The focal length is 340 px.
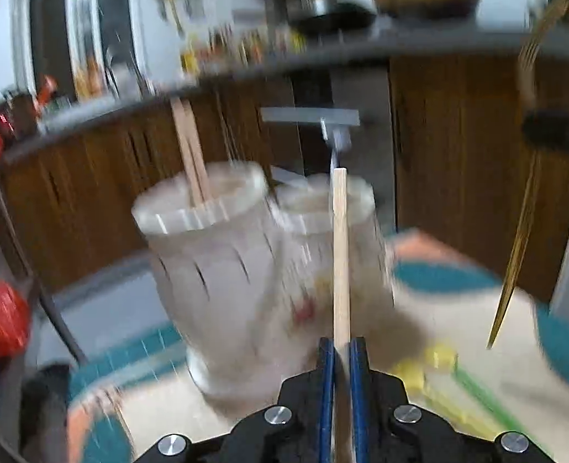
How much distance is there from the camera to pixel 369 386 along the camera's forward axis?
3.32 inches

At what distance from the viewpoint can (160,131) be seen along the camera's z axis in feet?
4.678

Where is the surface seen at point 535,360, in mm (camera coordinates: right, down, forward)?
(196, 100, 201)

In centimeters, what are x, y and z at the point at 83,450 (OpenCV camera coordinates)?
(-17.8, 17.0, 20.3)

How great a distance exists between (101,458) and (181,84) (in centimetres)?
149.7

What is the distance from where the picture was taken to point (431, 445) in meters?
0.058

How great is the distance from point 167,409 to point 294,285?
0.149 m

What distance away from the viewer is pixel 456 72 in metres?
0.498

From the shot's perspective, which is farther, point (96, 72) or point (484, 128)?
point (96, 72)

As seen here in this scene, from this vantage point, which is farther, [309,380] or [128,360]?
[128,360]

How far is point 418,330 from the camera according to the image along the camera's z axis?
0.879 feet

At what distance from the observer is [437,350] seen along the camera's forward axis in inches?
9.48

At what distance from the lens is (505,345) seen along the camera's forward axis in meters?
0.225

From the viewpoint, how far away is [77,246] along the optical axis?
4.461 feet

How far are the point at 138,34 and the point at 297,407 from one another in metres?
2.240

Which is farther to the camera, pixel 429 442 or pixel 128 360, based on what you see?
pixel 128 360

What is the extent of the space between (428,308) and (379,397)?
0.781 ft

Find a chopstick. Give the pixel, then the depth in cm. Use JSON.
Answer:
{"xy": [341, 259], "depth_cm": 14.0}
